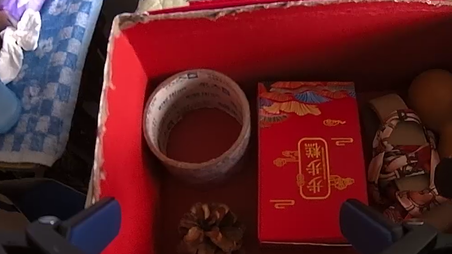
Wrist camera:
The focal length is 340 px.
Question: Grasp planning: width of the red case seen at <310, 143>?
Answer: roughly 3.2 in

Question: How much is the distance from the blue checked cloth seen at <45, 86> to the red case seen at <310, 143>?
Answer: roughly 12.5 in

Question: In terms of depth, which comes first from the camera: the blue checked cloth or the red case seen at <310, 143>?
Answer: the red case

